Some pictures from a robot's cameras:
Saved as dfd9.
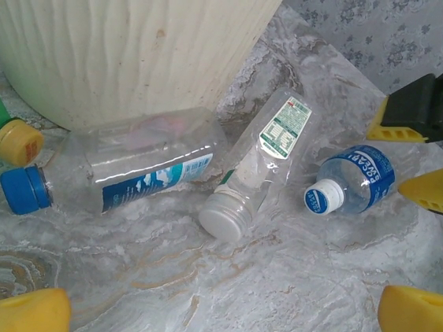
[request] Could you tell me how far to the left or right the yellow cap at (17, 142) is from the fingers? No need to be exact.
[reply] Best guess: 5 in to the left.
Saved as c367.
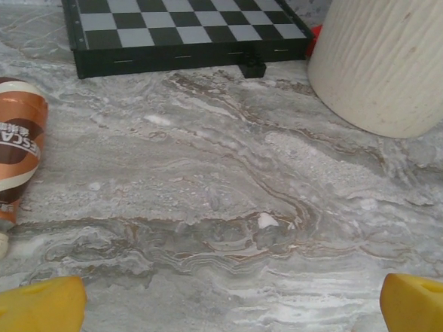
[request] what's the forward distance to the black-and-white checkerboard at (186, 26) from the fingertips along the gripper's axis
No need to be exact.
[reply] Estimated 16 in.
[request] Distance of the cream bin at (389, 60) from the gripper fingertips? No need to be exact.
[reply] 14 in away.
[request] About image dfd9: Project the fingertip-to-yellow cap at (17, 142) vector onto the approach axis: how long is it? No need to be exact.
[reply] 5 in.
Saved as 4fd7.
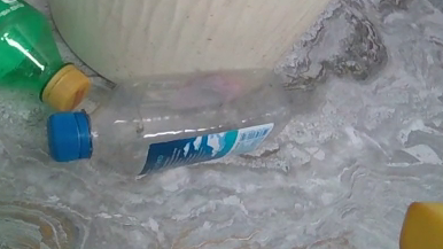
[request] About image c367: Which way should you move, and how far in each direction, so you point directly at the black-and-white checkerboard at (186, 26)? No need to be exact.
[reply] 3 in to the left and 4 in up.
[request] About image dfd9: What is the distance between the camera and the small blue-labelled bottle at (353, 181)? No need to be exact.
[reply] Depth: 12 in.
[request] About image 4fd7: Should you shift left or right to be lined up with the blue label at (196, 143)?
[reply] Easy: right.
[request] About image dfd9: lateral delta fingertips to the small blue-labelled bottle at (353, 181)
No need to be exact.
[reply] Maybe 5 in to the right.
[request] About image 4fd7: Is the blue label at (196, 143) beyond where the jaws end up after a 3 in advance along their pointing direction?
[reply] Yes
